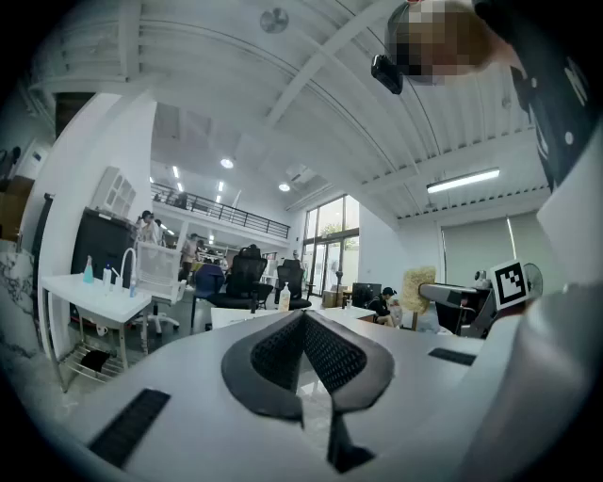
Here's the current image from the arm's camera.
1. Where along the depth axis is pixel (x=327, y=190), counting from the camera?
It's 5.54 meters away.
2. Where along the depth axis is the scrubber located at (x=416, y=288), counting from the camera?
It's 0.22 meters away.
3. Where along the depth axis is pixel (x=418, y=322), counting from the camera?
It's 2.25 meters away.
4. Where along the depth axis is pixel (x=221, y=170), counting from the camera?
It's 5.53 meters away.
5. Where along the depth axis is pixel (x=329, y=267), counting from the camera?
It's 5.28 meters away.
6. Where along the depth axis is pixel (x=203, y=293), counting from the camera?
It's 1.59 meters away.
